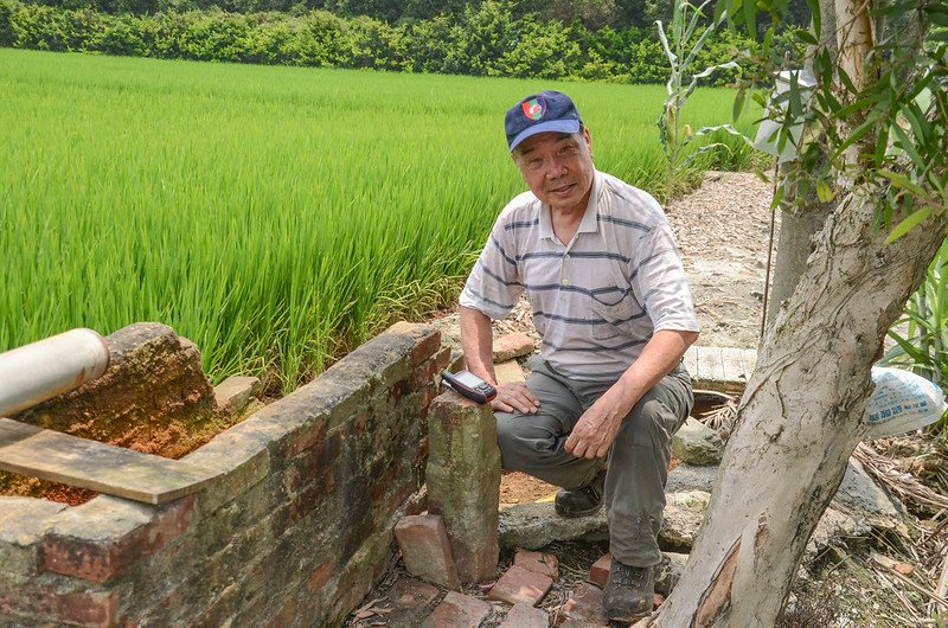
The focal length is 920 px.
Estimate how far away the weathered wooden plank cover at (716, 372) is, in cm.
344.7
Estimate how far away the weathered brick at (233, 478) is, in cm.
170.1
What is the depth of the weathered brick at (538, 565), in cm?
245.3
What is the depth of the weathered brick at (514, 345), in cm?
365.0
